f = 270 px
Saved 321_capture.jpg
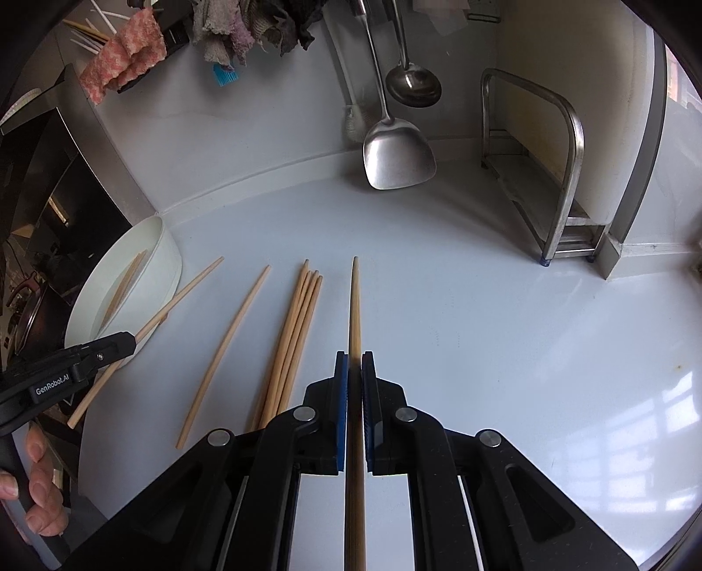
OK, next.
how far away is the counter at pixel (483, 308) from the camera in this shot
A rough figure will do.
223 mm
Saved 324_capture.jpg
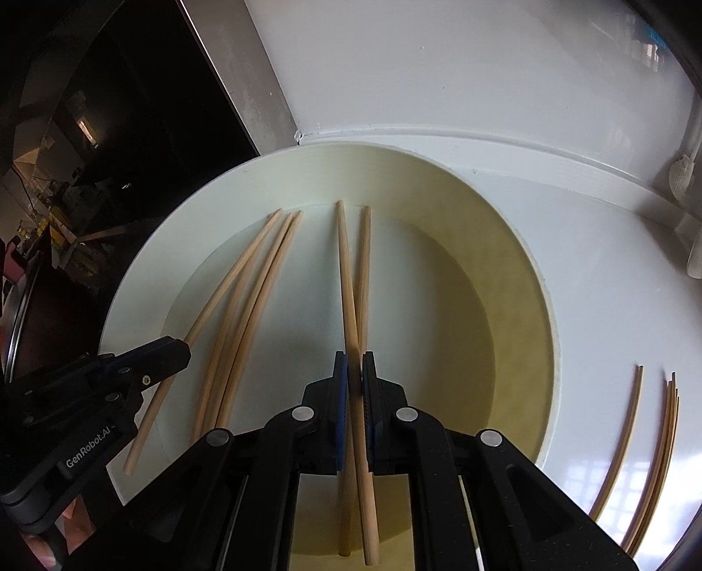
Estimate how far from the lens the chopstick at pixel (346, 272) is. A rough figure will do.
170 mm
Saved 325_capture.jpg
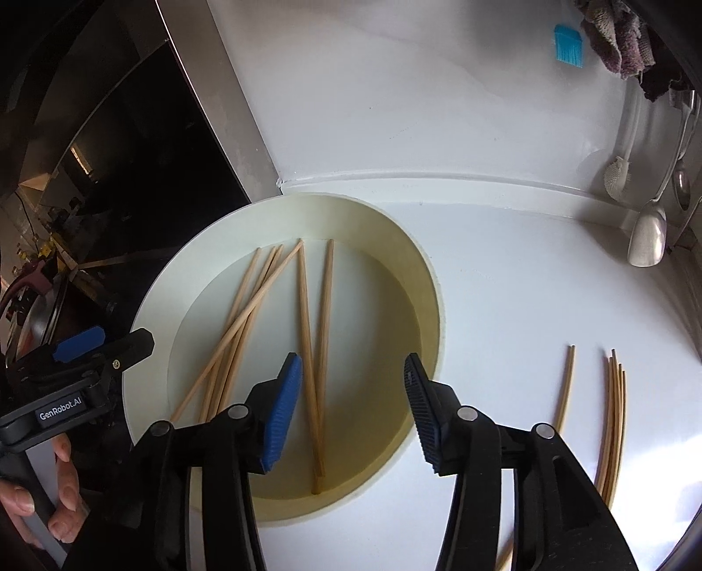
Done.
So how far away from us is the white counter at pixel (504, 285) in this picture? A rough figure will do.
245 mm
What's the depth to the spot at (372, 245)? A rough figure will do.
248 mm
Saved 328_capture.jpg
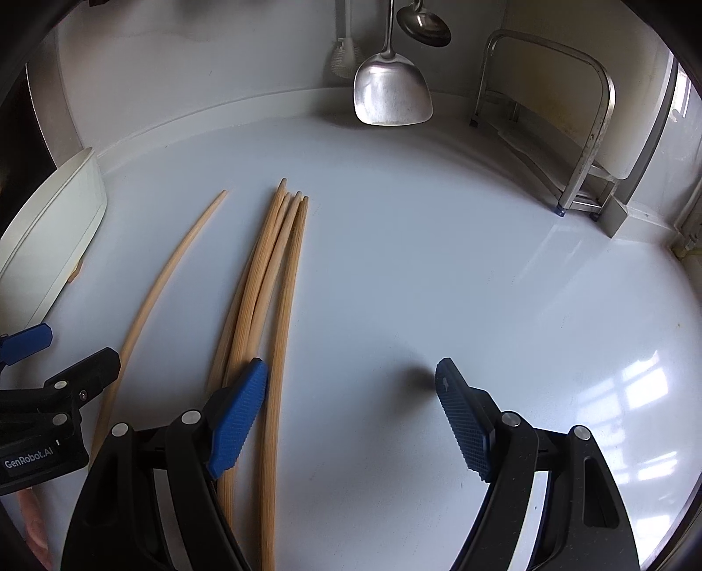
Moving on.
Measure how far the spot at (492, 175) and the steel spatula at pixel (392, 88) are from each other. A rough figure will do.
147 mm
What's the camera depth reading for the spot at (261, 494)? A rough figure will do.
86 mm
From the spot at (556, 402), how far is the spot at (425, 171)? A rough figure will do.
212 mm
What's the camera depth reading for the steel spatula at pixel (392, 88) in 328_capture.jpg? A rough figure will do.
233 mm
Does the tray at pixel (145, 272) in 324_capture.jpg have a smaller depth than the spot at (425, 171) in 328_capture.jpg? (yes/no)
yes
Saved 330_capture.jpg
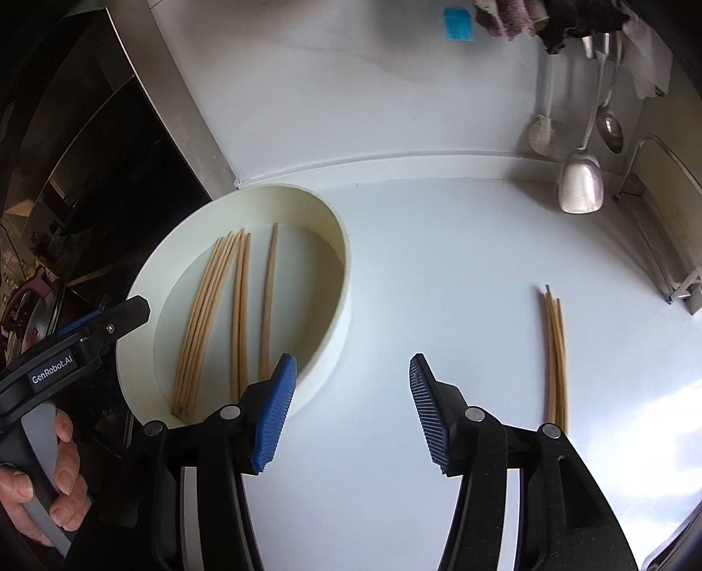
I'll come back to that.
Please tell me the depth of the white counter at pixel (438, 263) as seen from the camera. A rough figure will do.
284 mm
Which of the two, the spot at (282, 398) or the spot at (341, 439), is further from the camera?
the spot at (341, 439)
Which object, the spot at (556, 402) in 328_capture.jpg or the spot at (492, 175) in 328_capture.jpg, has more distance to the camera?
the spot at (492, 175) in 328_capture.jpg
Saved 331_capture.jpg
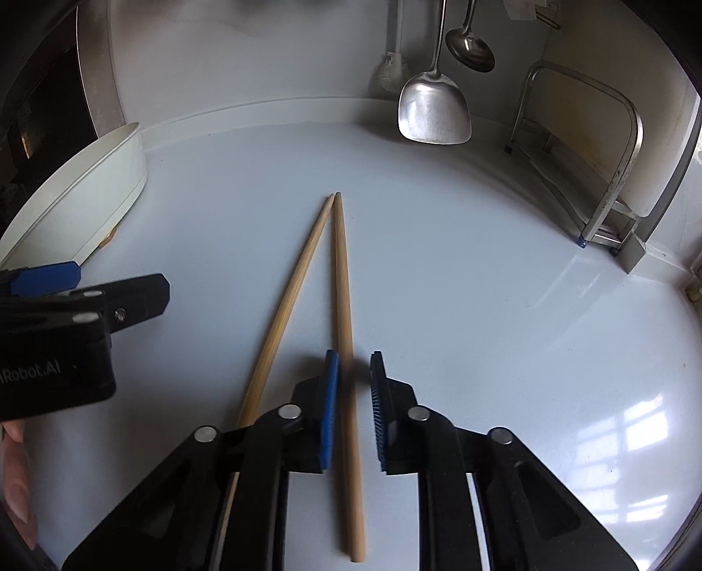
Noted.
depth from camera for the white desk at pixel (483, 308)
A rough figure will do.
152 mm
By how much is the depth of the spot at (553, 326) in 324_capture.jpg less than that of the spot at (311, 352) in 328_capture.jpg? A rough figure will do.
44 mm
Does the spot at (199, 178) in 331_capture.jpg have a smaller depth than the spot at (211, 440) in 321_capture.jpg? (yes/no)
no
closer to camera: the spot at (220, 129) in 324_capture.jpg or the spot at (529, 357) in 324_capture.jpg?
the spot at (529, 357) in 324_capture.jpg
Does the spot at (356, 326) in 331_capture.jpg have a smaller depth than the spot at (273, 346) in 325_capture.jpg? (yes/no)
yes
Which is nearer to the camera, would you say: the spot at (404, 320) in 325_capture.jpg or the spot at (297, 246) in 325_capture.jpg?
the spot at (404, 320) in 325_capture.jpg
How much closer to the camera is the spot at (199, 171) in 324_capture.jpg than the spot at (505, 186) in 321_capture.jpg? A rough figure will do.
47 mm
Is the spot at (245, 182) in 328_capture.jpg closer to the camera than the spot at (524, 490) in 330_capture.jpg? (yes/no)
no
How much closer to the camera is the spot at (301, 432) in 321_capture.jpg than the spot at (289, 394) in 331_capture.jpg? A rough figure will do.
51 mm
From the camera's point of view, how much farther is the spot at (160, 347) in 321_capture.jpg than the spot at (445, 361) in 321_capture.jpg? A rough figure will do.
86 mm
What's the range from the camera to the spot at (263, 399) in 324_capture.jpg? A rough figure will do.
155 mm
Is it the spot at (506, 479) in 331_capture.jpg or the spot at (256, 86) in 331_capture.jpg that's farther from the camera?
the spot at (256, 86) in 331_capture.jpg
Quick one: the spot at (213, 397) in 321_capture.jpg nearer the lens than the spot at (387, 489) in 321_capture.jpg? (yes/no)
no
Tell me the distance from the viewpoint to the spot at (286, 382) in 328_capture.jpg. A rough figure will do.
120 mm
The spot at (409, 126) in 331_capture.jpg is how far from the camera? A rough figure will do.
267 mm
